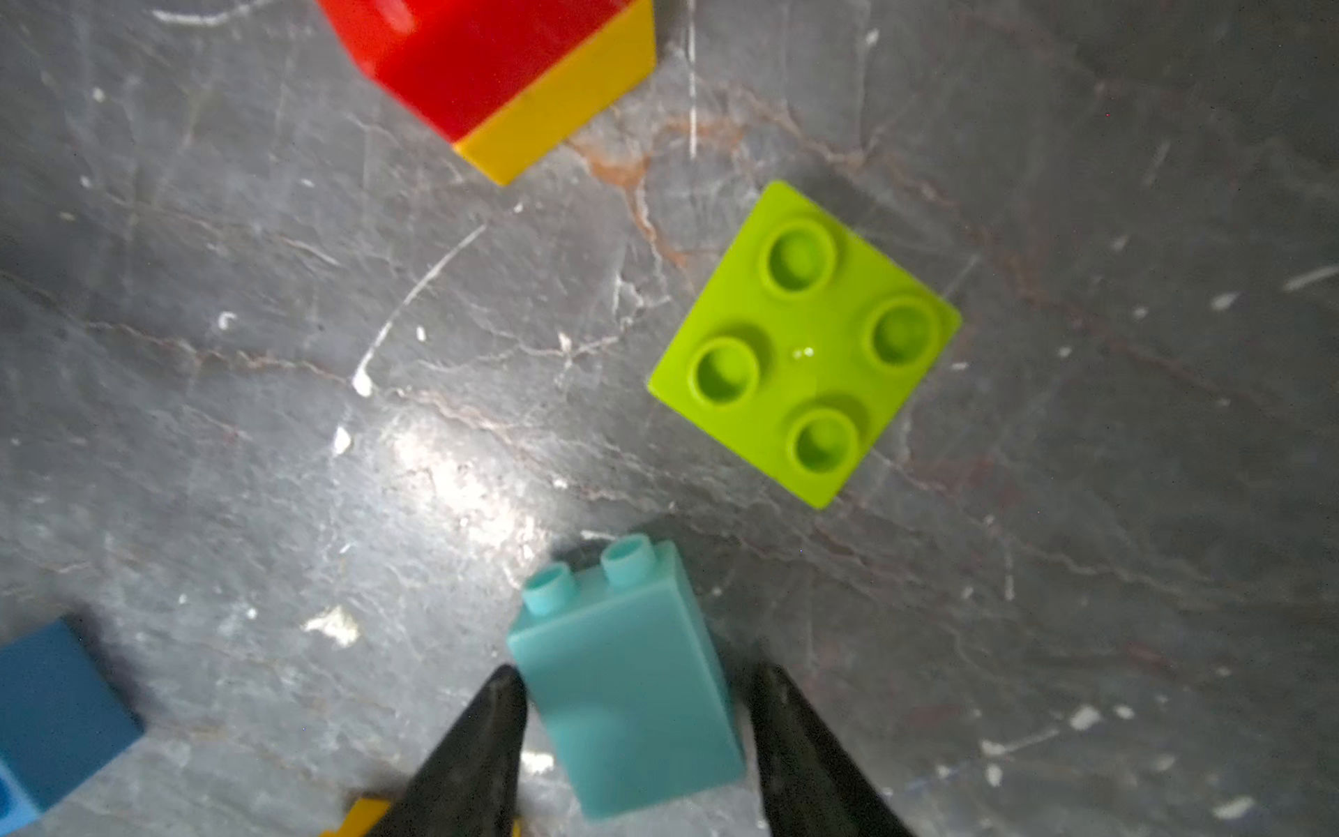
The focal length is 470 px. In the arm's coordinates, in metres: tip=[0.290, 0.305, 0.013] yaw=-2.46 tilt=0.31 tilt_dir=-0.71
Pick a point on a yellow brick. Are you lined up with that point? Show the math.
Yellow brick: at (611, 62)
Going straight down, the gripper lands at: (647, 686)
Offset right in the picture ≈ -0.006 m
Offset up in the picture ≈ 0.102 m
Picture right, in the arm's axes = (cos(yaw), sin(yaw)) = (cos(-2.46), sin(-2.46)) = (-0.777, -0.630)
Picture up, in the arm's axes = (-sin(yaw), cos(yaw)) = (0.630, -0.777)
Move = offset right × picture right + offset up × picture up = -0.006 × (-0.777, -0.630) + 0.102 × (0.630, -0.777) = (0.069, -0.075) m
Target = tip + move = (0.290, 0.305) + (0.069, -0.075) = (0.359, 0.230) m
Length of the move = √(0.069² + (-0.075)²) = 0.102 m
Lined up (within 0.02 m)? 0.102 ≥ 0.02, so no
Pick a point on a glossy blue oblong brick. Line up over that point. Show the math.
Glossy blue oblong brick: at (607, 637)
Going straight down, the gripper lands at: (647, 686)
Offset right in the picture ≈ -0.006 m
Offset up in the picture ≈ 0.019 m
Picture right, in the arm's axes = (cos(yaw), sin(yaw)) = (cos(-2.46), sin(-2.46)) = (-0.777, -0.630)
Picture up, in the arm's axes = (-sin(yaw), cos(yaw)) = (0.630, -0.777)
Move = offset right × picture right + offset up × picture up = -0.006 × (-0.777, -0.630) + 0.019 × (0.630, -0.777) = (0.017, -0.011) m
Target = tip + move = (0.290, 0.305) + (0.017, -0.011) = (0.307, 0.294) m
Length of the move = √(0.017² + (-0.011)²) = 0.02025 m
Already lined up (within 0.02 m)? 0.02025 ≥ 0.02, so no
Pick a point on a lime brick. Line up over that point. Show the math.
Lime brick: at (811, 338)
Going straight down, the gripper lands at: (647, 686)
Offset right in the picture ≈ 0.023 m
Offset up in the picture ≈ 0.065 m
Picture right, in the arm's axes = (cos(yaw), sin(yaw)) = (cos(-2.46), sin(-2.46)) = (-0.777, -0.630)
Picture up, in the arm's axes = (-sin(yaw), cos(yaw)) = (0.630, -0.777)
Move = offset right × picture right + offset up × picture up = 0.023 × (-0.777, -0.630) + 0.065 × (0.630, -0.777) = (0.023, -0.065) m
Target = tip + move = (0.290, 0.305) + (0.023, -0.065) = (0.313, 0.240) m
Length of the move = √(0.023² + (-0.065)²) = 0.069 m
Already lined up (within 0.02 m)? 0.069 ≥ 0.02, so no
